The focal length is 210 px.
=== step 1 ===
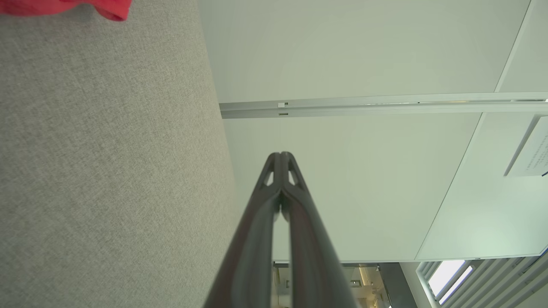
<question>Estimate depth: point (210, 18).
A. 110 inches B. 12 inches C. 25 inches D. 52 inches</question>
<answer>C. 25 inches</answer>
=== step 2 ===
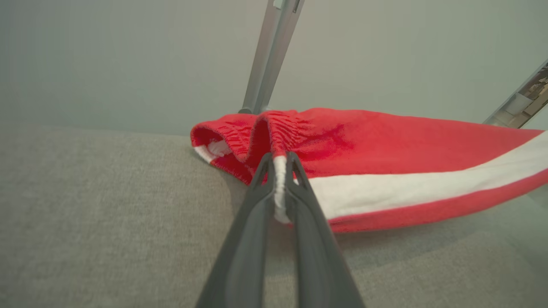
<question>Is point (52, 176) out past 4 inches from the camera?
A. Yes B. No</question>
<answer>A. Yes</answer>
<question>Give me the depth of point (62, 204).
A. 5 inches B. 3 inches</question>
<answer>A. 5 inches</answer>
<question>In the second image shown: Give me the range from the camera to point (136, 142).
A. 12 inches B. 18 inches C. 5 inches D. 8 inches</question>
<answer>D. 8 inches</answer>
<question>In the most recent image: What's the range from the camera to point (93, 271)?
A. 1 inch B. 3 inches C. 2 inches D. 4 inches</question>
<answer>D. 4 inches</answer>
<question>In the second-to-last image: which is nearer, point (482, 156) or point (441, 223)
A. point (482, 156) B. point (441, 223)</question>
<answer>A. point (482, 156)</answer>
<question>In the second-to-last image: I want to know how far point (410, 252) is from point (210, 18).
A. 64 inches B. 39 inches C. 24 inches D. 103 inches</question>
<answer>A. 64 inches</answer>
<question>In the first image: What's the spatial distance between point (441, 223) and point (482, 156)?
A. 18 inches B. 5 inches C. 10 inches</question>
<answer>A. 18 inches</answer>
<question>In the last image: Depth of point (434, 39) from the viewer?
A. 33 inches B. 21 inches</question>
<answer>B. 21 inches</answer>
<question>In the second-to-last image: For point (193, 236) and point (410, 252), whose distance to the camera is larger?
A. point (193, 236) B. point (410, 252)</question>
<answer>B. point (410, 252)</answer>
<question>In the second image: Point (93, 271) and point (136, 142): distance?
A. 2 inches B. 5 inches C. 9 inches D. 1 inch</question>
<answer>B. 5 inches</answer>
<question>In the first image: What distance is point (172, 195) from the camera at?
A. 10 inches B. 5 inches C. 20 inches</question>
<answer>A. 10 inches</answer>
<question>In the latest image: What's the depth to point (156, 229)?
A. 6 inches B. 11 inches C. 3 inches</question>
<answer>A. 6 inches</answer>
